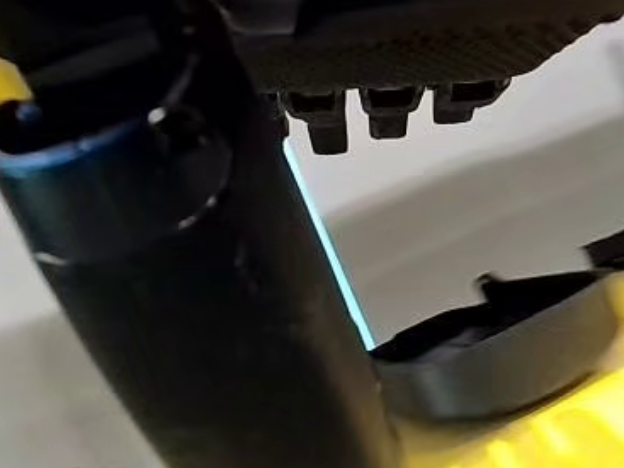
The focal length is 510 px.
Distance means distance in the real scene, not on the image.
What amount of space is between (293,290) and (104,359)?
0.076 feet

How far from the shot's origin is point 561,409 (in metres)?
0.182

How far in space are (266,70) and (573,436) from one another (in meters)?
0.154

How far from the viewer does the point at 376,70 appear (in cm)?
7.2

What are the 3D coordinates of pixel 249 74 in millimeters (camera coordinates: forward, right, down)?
(65, -8, -20)

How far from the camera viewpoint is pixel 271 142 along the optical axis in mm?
64

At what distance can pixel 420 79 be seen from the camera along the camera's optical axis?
0.246 ft

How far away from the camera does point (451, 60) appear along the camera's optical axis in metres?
0.070

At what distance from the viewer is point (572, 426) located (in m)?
0.165

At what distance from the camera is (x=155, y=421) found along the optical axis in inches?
2.38

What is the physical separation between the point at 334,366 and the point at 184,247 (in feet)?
0.078

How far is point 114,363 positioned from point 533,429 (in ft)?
0.556

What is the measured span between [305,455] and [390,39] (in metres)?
0.052

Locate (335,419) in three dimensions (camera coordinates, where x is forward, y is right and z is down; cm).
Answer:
(6.3, 0.3, 2.3)

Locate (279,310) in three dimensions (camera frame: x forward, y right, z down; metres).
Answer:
(0.060, -0.004, 0.009)

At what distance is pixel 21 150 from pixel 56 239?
0.035 feet

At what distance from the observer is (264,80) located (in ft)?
0.238

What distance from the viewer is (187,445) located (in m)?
0.060
